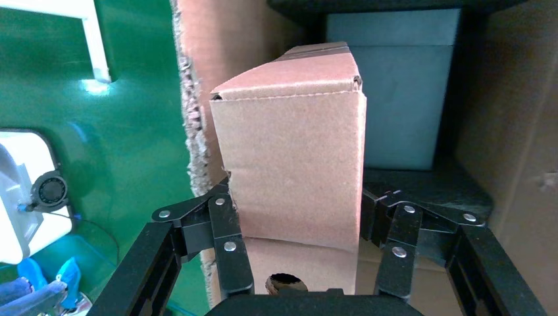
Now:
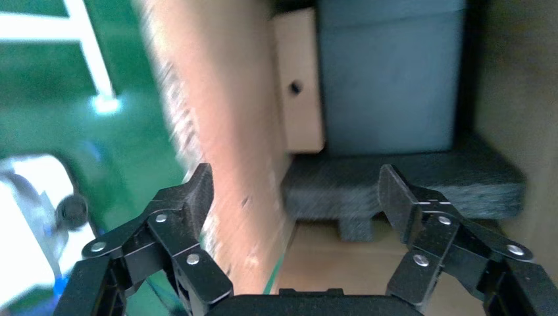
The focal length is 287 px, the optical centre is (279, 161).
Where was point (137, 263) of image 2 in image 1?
on the gripper
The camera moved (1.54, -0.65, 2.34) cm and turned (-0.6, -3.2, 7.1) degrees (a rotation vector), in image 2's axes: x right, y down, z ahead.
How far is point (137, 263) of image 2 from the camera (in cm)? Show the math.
Match in image 1: it moves with the camera, so can't triangulate
Estimated depth: about 10.1 cm
